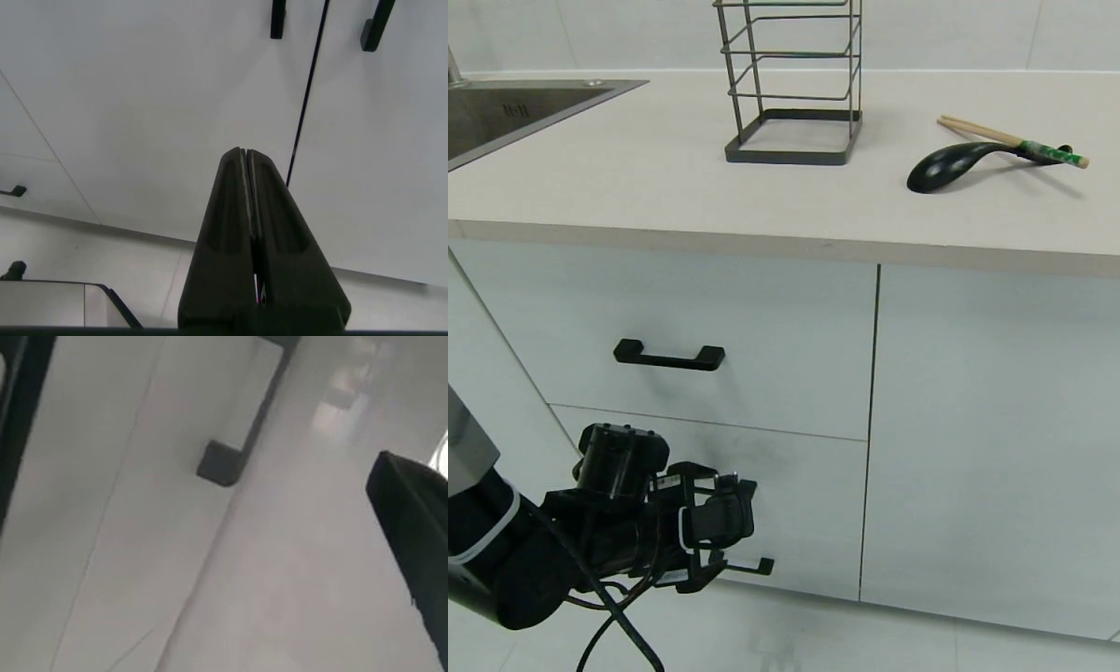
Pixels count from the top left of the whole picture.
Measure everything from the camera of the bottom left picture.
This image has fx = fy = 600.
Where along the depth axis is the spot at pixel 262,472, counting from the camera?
53.5 cm.
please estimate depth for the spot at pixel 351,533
51.9 cm.
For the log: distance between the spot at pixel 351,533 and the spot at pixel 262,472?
8.8 cm.
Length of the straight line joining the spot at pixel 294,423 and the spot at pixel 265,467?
4.5 cm.
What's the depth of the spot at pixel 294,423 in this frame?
51.6 cm.
